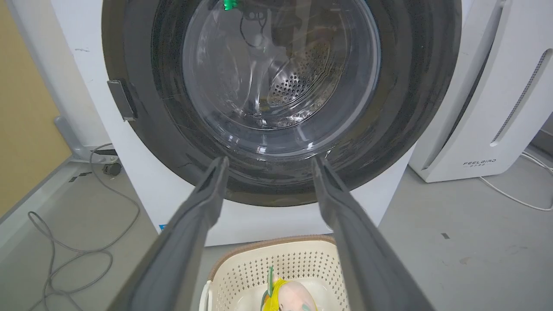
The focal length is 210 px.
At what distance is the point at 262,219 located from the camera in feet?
1.74

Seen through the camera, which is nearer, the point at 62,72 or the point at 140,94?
the point at 140,94

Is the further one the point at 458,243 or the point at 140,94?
the point at 458,243

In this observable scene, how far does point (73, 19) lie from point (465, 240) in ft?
3.34

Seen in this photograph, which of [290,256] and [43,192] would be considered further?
[43,192]

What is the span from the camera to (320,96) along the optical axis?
41.8 centimetres

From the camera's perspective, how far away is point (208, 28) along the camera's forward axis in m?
0.31

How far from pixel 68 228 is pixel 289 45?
890 millimetres

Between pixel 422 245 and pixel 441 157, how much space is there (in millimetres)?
320

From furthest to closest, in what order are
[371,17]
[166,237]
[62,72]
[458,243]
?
[62,72] > [458,243] > [371,17] > [166,237]

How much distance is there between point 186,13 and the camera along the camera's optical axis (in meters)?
0.28

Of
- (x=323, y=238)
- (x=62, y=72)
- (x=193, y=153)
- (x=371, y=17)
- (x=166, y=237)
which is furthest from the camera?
(x=62, y=72)

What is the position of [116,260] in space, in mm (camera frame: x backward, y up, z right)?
(-578, -316, -446)

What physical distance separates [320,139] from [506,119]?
692 mm

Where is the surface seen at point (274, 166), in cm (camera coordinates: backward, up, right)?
(-41.2, -3.4, 0.2)

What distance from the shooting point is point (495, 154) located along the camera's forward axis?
728 mm

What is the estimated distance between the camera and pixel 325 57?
0.38 metres

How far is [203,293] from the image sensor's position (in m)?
0.36

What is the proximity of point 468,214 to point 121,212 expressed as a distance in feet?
3.91

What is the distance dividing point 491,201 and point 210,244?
3.210 feet

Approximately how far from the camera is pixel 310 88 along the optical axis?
0.41m

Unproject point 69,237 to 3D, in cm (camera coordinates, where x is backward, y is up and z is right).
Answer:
(-63.9, -28.2, -64.9)

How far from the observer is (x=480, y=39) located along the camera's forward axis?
0.53 m
